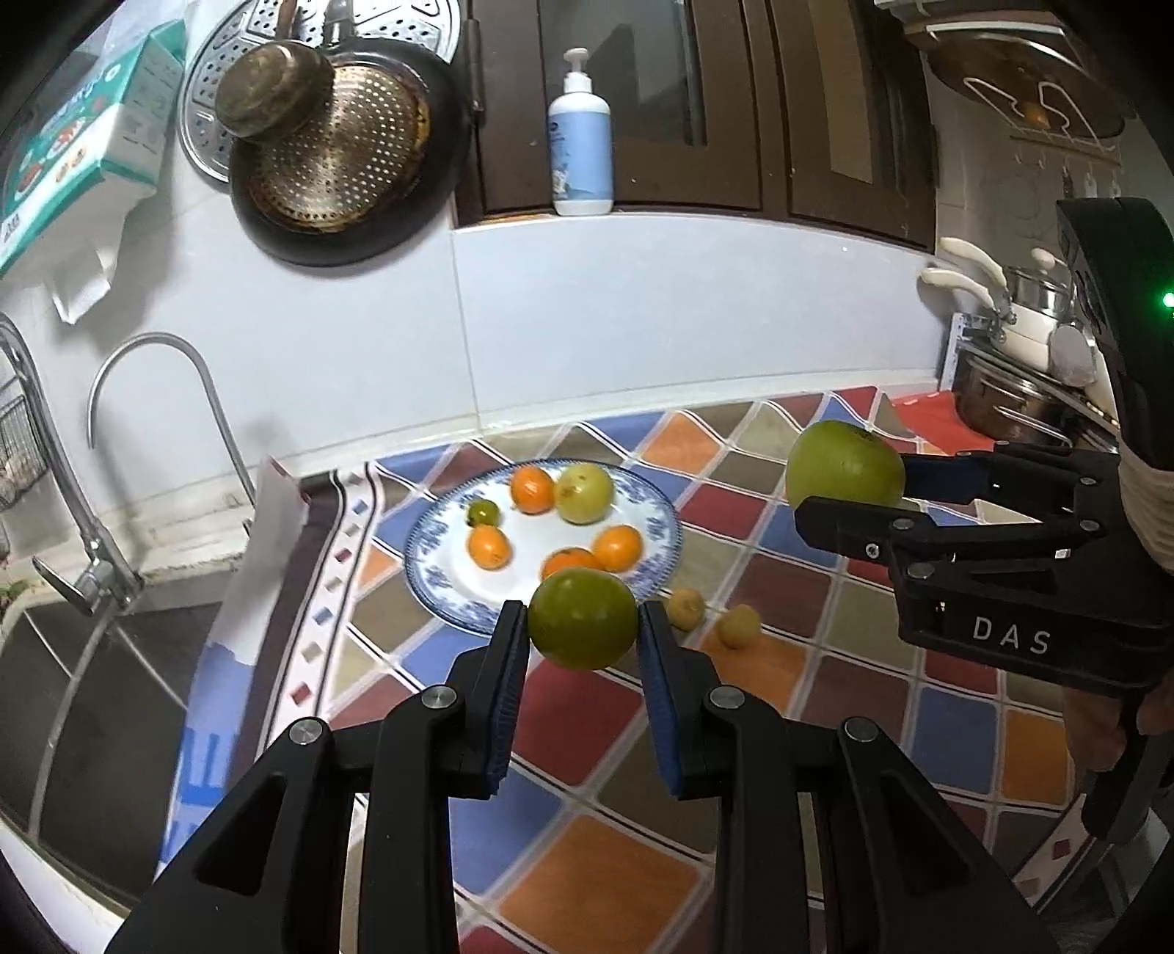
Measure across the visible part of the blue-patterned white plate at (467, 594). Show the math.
True span ≈ 21.6 cm
Opposite edges: (406, 569), (674, 510)
Span in the image = √((674 − 406)² + (569 − 510)²) = 274 px
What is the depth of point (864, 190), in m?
0.442
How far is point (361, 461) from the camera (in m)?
0.413
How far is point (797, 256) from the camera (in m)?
0.420
